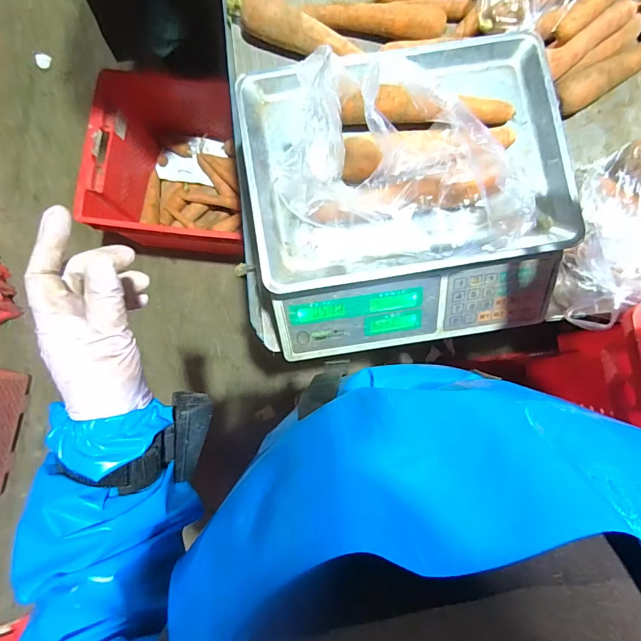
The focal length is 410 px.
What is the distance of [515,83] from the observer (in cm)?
45.2

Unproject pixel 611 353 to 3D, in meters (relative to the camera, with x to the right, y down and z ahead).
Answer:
(0.338, 0.037, 0.469)

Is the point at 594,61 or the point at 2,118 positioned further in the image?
the point at 2,118

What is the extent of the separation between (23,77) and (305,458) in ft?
6.313

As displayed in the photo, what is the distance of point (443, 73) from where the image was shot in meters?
0.457

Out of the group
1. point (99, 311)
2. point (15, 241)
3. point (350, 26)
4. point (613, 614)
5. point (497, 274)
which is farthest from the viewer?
point (15, 241)

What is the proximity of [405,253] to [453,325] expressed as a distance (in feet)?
0.428

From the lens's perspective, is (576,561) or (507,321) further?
(507,321)

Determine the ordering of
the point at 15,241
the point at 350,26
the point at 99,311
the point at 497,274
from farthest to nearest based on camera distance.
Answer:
the point at 15,241
the point at 350,26
the point at 497,274
the point at 99,311

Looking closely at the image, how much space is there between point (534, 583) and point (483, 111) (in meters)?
0.434

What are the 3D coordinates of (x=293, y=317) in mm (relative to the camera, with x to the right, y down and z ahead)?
(-32, -4, 476)

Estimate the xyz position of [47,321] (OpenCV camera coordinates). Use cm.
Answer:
(-17.7, 0.1, 26.4)

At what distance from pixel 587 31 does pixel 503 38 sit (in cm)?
16.0

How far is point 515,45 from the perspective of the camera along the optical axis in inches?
17.39

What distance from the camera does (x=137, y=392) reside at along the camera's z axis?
286 mm

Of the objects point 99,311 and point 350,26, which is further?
point 350,26

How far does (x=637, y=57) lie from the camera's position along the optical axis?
0.549m

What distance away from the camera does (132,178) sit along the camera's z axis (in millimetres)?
1303

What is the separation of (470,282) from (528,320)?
0.363 ft

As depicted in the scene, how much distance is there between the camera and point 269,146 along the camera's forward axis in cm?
44.0

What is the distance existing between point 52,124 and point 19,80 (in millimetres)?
232

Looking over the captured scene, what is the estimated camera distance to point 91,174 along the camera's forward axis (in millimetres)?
1083

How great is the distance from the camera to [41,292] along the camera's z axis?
0.267 meters
